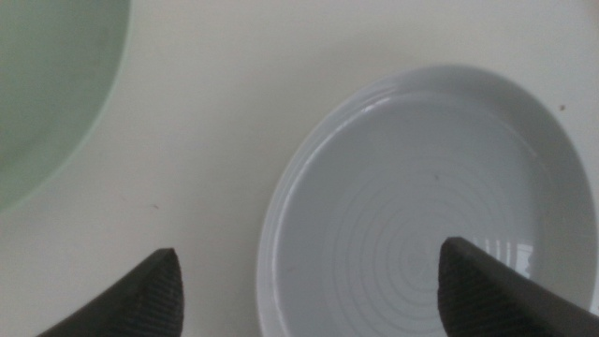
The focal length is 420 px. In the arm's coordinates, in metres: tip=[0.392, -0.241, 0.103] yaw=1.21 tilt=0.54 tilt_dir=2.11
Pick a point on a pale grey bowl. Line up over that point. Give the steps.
Pale grey bowl: pixel (430, 207)
Going straight down, the gripper lands at: (250, 247)
Offset right in the picture ~ 0.092 m
Offset up in the picture ~ 0.014 m
Picture right, in the arm's axes = (cos(yaw), sin(yaw)) = (cos(1.21), sin(1.21)) = (0.353, 0.936)
Picture up, in the arm's axes = (-sin(yaw), cos(yaw)) = (-0.936, 0.353)
Move = offset right * picture right + offset up * picture up = 0.092 * (0.353, 0.936) + 0.014 * (-0.936, 0.353) = (0.019, 0.091) m
Target = tip + move = (0.392, -0.241) + (0.019, 0.091) = (0.411, -0.150) m
Length of the move = sqrt(0.019**2 + 0.091**2) = 0.093 m
Lined up already (within 0.02 m)? 0.093 >= 0.02, so no
